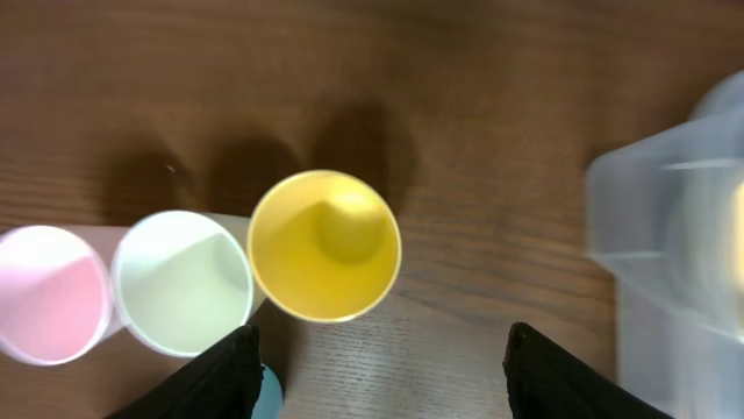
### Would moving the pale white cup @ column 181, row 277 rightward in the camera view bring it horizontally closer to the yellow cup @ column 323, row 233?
Yes.

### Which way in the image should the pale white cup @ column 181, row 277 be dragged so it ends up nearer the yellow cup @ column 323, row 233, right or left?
Right.

